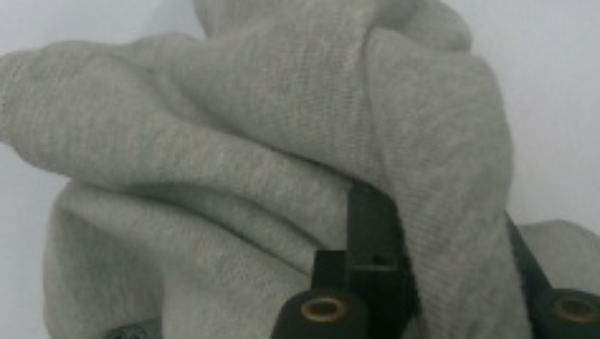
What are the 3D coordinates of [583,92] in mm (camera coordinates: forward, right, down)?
(240, 131, -36)

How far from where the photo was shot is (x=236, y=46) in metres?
0.122

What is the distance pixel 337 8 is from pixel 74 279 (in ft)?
0.422

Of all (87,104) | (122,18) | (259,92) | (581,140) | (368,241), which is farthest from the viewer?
(122,18)

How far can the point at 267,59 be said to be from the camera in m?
0.111

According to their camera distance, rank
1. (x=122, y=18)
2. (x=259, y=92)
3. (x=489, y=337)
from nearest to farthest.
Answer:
(x=489, y=337), (x=259, y=92), (x=122, y=18)

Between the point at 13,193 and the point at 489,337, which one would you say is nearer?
the point at 489,337

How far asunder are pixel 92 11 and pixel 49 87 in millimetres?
152

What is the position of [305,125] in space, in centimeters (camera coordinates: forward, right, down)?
(10.8, 0.1, -0.9)

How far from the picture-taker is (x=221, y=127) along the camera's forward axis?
14.0 centimetres

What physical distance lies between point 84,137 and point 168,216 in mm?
29

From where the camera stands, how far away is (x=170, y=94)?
0.147 meters

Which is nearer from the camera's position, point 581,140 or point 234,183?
point 234,183

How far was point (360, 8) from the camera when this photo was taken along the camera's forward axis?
0.103 m

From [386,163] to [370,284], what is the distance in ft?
0.064

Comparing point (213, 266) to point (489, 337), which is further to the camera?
point (213, 266)

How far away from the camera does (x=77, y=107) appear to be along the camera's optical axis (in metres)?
0.135

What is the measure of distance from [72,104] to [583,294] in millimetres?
116

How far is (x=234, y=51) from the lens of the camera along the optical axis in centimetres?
12.2

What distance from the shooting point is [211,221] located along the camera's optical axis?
0.494ft

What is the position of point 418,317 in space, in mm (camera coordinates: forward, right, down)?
(83, 19, 23)

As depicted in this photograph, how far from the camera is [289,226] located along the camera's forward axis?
0.434ft

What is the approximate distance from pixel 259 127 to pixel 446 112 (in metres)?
0.049
